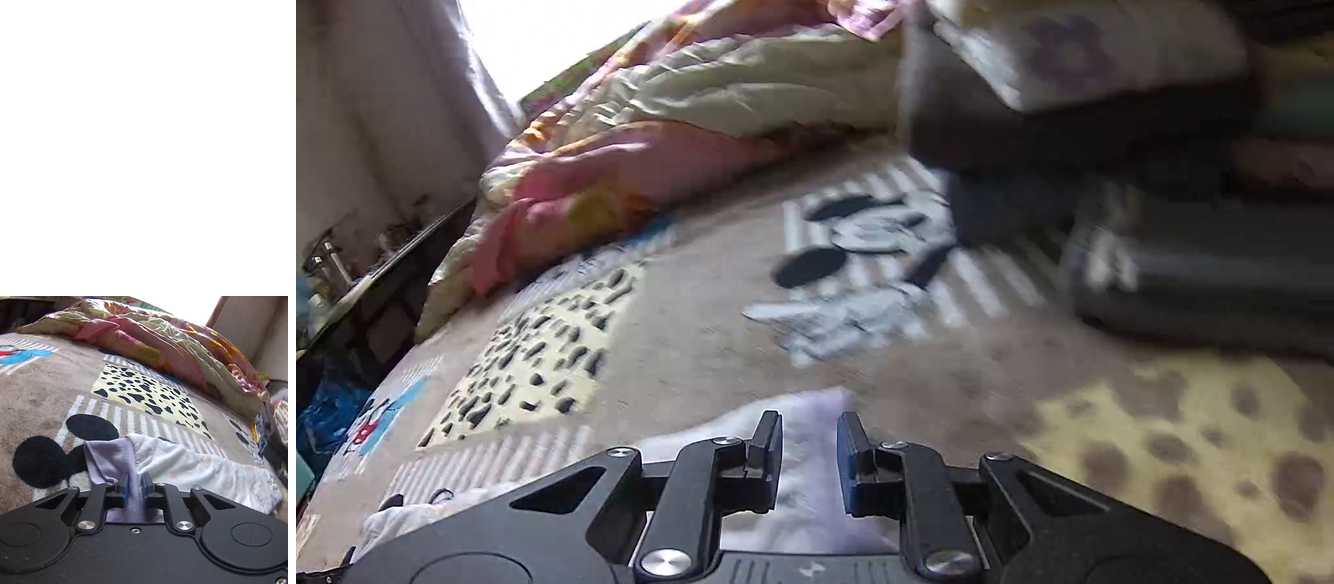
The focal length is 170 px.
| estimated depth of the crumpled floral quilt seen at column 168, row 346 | 63.8 centimeters. |
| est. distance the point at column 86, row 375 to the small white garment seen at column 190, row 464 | 29.9 centimeters. |
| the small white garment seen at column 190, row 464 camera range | 21.2 centimeters. |
